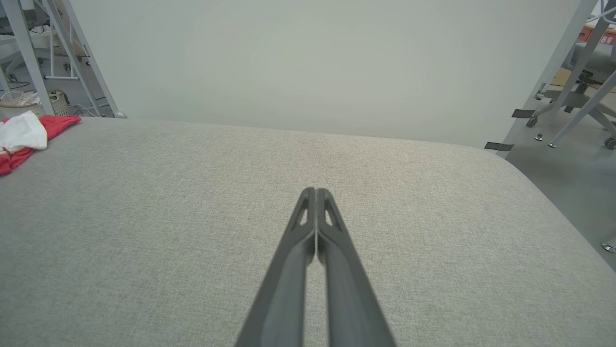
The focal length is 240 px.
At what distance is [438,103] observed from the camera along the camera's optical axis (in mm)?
567

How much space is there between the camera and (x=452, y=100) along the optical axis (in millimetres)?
554

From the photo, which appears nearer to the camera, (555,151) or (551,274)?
(551,274)

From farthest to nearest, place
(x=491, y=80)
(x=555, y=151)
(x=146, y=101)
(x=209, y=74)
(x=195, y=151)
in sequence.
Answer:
(x=555, y=151), (x=146, y=101), (x=209, y=74), (x=491, y=80), (x=195, y=151)

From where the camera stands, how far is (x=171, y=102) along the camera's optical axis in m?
0.721

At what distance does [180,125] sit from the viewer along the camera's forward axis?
471 mm

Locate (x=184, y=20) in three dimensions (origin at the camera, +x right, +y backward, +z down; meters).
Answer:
(-0.299, -0.564, -0.372)

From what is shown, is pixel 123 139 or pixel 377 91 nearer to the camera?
pixel 123 139

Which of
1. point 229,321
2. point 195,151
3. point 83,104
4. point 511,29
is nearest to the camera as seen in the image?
point 229,321

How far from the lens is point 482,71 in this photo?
50.4 centimetres

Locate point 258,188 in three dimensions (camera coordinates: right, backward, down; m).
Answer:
(-0.064, -0.314, 0.021)

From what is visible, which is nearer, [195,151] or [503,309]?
[503,309]

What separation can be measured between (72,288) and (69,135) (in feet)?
1.172

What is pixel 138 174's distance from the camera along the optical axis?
0.326 metres

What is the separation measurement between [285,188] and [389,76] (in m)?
0.409

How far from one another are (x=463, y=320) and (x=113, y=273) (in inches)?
12.73

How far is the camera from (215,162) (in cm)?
35.5

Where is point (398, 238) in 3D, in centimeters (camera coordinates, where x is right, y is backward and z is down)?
(10.3, -26.2, 7.3)

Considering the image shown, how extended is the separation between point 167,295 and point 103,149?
0.312 metres

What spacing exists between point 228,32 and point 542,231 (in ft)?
2.290

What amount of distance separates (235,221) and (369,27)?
483 millimetres

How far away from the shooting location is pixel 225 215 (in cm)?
27.5

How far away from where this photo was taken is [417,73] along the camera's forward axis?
1.752 ft
